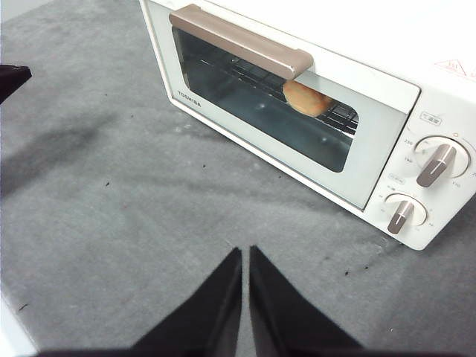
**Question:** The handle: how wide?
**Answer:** Something like 1.0 inches.

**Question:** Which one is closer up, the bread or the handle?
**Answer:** The handle sits closer.

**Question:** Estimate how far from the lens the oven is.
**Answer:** 11.0 inches from the camera.

